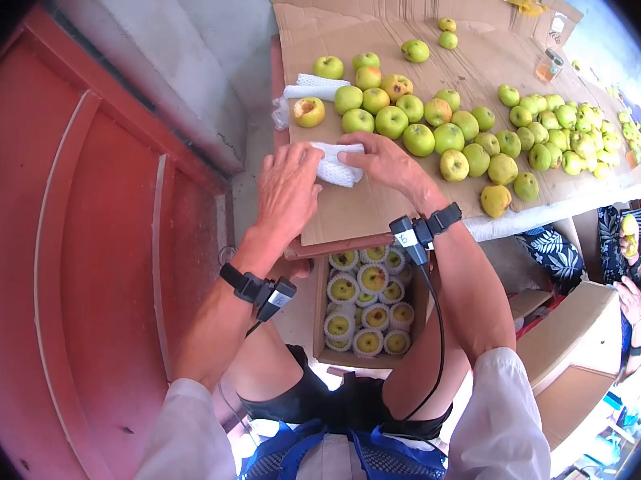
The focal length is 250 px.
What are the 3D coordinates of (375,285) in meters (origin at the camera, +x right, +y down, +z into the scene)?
(0.146, 0.120, 0.628)

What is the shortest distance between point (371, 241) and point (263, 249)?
0.684 ft

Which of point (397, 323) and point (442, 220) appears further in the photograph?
point (397, 323)

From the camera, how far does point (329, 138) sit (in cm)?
46.7

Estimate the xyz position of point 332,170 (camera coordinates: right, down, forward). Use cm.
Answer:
(1.9, -11.1, 37.9)

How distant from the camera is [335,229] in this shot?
424 mm

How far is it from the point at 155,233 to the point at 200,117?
0.388 m

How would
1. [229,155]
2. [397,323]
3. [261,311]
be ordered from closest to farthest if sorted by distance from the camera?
[261,311] < [397,323] < [229,155]

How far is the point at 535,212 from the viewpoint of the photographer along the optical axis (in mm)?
376

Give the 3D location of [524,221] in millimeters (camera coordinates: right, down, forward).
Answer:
(423, -43, 380)

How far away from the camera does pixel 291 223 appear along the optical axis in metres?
0.317

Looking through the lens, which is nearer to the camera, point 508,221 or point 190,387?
point 190,387

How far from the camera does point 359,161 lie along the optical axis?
0.354 metres

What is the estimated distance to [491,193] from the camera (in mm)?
355

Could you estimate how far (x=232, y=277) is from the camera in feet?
0.985

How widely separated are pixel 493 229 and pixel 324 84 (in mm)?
470

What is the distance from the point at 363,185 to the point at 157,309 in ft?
1.695

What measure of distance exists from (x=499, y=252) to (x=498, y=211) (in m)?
0.511

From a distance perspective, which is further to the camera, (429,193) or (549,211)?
(549,211)

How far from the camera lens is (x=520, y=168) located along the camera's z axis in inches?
15.98

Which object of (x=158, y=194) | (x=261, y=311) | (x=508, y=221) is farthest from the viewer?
(x=158, y=194)

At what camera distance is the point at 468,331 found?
263mm

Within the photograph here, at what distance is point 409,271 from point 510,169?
1.454 ft
